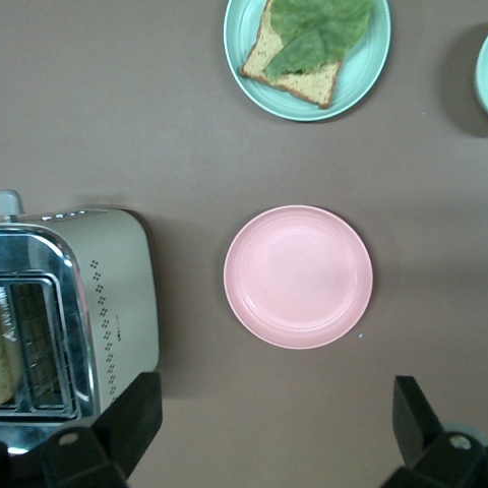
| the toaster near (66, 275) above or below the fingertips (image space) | above |
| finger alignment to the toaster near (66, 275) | 218 mm to the left / 18 mm up |
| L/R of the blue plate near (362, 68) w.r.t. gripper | right |
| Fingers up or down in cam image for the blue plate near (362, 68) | up |
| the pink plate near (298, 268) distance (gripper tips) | 381 mm |
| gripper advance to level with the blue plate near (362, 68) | 338 mm |
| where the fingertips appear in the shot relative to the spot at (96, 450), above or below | above |
